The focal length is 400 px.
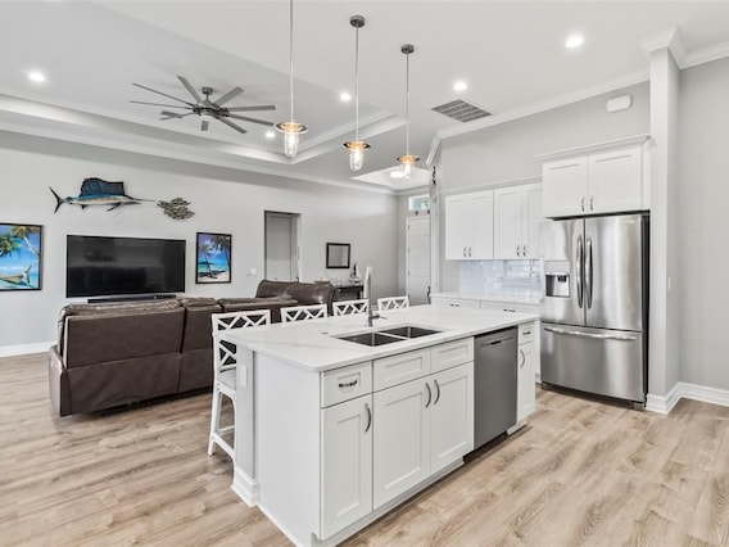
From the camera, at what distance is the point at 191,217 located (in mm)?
7249

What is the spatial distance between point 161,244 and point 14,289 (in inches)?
76.6

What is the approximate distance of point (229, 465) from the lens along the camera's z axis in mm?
2670

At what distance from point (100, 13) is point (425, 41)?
275cm

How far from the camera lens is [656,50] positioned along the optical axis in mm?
3448

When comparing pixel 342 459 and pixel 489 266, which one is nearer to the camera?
pixel 342 459

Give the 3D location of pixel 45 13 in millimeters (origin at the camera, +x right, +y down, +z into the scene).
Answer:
(-2657, -2172, 3469)

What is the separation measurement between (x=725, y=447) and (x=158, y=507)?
146 inches

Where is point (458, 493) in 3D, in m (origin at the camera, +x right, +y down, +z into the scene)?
(0.54, 1.26, 2.28)

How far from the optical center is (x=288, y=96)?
5.20 meters

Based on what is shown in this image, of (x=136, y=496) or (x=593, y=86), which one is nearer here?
(x=136, y=496)

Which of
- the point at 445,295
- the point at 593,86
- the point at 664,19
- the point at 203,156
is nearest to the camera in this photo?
the point at 664,19

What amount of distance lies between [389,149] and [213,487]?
18.0 feet

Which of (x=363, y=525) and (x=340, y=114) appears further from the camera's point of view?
(x=340, y=114)

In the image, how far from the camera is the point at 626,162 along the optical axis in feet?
11.6

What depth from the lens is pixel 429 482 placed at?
7.72 feet

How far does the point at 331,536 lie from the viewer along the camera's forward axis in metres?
1.86

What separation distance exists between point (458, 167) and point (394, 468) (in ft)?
14.6

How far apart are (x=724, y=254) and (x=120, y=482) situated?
16.6 feet

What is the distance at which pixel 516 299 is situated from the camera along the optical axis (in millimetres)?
4527

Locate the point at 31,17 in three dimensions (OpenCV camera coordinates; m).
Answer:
(-2.82, -2.18, 3.53)

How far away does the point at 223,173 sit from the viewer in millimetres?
7603

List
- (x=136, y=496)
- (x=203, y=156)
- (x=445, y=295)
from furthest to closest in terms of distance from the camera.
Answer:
(x=203, y=156), (x=445, y=295), (x=136, y=496)
